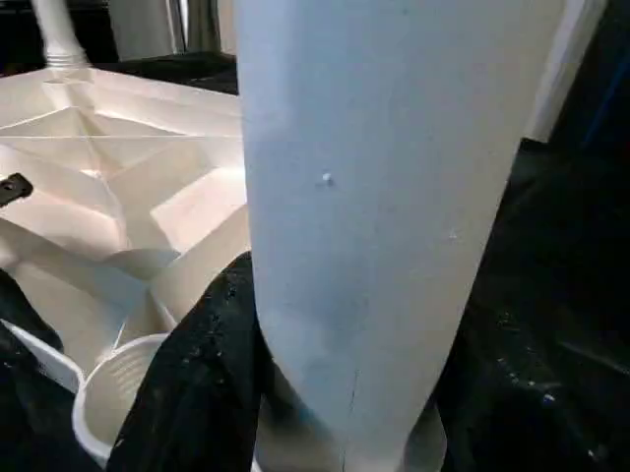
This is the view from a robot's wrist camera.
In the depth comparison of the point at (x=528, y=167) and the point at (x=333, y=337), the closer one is the point at (x=333, y=337).
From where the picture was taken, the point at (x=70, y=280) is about 24.4 centimeters away.
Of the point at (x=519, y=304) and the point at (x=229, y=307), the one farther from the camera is the point at (x=519, y=304).
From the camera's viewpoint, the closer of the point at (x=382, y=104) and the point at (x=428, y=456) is the point at (x=382, y=104).
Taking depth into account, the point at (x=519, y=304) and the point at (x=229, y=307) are 23.2 centimeters apart.
